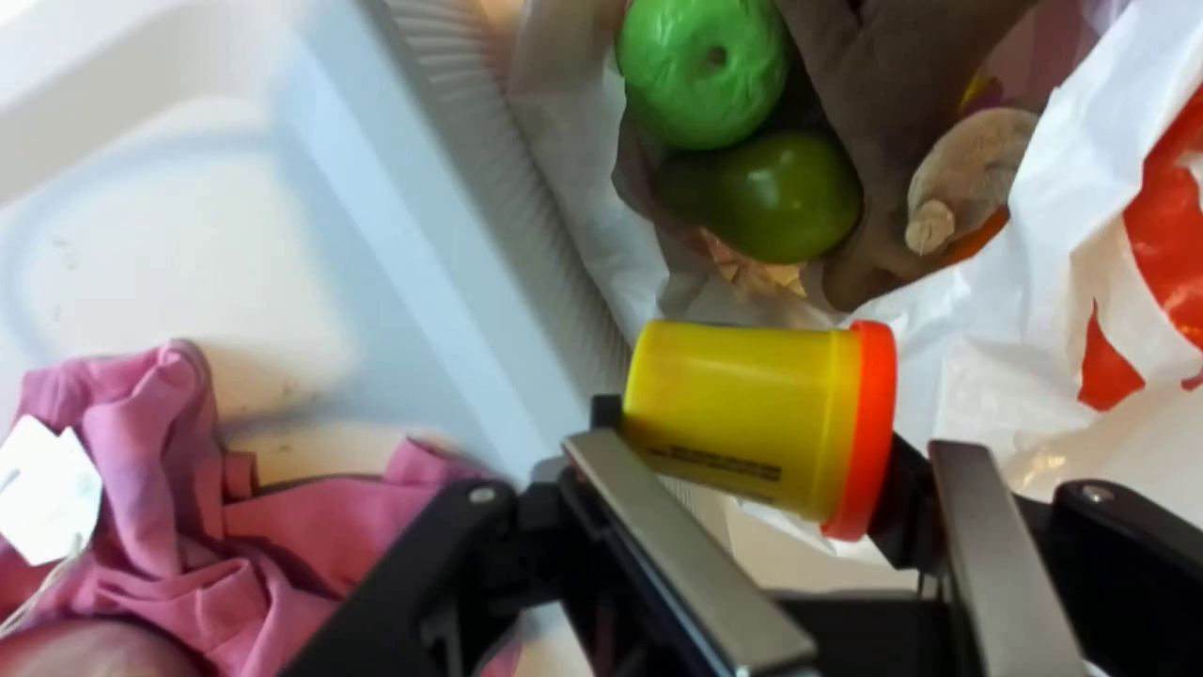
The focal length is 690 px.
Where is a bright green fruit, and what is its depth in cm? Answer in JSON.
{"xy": [704, 71], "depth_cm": 29.1}
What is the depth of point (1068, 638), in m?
0.076
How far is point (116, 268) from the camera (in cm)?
22.7
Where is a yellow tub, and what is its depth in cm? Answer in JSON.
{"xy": [733, 403], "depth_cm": 13.5}
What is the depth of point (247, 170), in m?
0.215
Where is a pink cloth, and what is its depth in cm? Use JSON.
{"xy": [273, 537], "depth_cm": 24.4}
